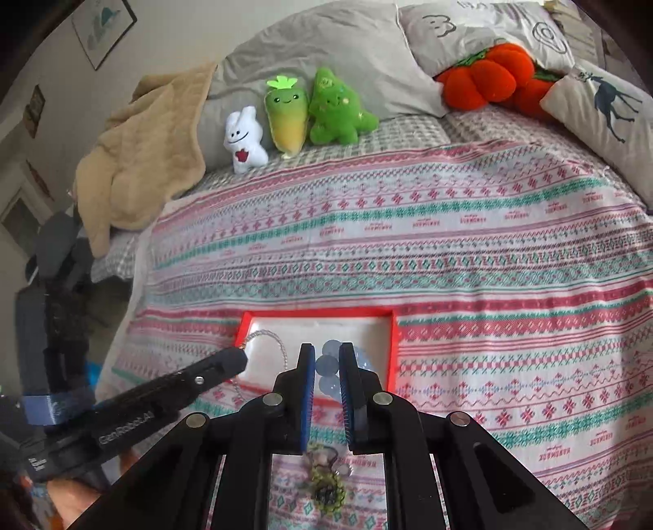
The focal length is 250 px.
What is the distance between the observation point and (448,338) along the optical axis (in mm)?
246

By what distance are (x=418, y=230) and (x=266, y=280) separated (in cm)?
23.4

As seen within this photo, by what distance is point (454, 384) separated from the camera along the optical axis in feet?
0.71

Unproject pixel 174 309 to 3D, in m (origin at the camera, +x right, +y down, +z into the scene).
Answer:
(-0.303, 0.044, 0.430)

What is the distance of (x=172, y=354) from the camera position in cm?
34.8

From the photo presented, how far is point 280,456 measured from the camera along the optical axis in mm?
234

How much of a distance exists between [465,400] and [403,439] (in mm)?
196

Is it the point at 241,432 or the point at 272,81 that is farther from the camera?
the point at 272,81

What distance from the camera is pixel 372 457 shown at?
0.680ft

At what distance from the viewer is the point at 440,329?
255mm

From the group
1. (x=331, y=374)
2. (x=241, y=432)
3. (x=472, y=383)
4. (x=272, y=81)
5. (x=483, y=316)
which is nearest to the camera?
(x=241, y=432)

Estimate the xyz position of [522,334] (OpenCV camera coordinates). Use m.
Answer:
(0.214, 0.052, 0.212)

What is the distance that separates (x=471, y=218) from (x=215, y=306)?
1.363 ft

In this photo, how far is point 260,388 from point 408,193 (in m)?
0.34

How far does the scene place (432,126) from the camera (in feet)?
1.70

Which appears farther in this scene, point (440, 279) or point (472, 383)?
point (440, 279)

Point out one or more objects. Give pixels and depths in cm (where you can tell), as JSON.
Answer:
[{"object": "orange plush", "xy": [489, 82]}, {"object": "beige blanket", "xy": [142, 162], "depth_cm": 67.3}, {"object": "pale blue bead bracelet", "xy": [329, 363]}, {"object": "thin clear-bead bracelet", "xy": [267, 336]}]

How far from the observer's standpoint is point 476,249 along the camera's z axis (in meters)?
0.29
